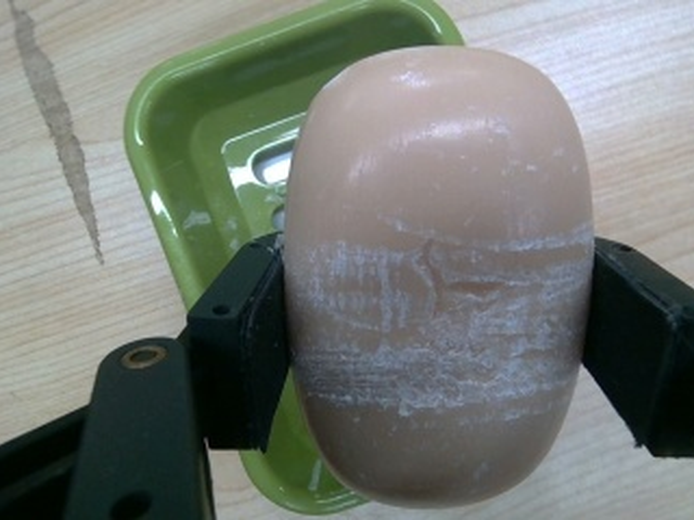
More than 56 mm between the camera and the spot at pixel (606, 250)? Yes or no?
Yes.

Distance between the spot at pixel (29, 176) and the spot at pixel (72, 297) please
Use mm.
44 mm.

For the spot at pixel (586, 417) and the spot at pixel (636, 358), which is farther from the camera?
The spot at pixel (586, 417).

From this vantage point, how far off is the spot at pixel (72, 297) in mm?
170 mm.

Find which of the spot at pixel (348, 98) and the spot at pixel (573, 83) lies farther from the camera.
The spot at pixel (573, 83).

